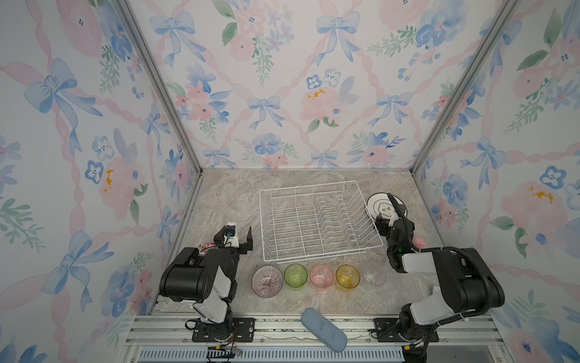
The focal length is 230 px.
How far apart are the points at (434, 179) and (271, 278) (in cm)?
89.6
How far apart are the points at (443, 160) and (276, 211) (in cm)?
80.8
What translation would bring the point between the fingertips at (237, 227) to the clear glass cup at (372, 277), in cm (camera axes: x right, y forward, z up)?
52.3, -2.2, -18.9
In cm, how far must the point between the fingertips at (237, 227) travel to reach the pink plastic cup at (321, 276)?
37.7
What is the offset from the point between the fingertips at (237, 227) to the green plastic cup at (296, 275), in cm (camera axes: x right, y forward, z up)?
22.9, -2.5, -18.0
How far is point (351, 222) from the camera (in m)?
1.00
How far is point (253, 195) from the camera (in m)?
1.12
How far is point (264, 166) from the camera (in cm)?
125.0
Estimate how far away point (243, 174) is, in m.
1.21
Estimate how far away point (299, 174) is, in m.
1.21
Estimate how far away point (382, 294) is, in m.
0.83
